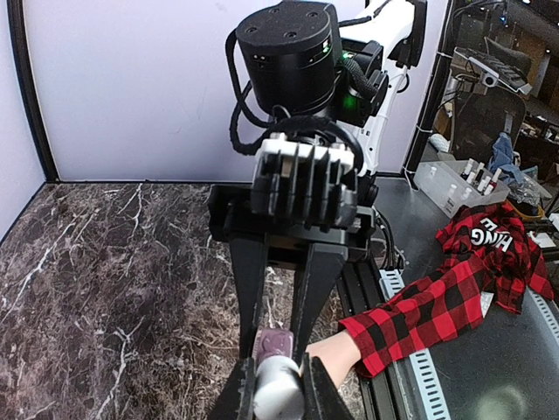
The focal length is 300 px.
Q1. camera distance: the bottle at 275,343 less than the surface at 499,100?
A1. Yep.

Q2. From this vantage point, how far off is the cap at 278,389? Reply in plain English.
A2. Depth: 70 mm.

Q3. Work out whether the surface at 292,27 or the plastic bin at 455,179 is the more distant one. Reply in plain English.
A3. The plastic bin at 455,179 is more distant.

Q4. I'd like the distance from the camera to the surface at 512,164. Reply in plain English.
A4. 1110 mm, roughly.

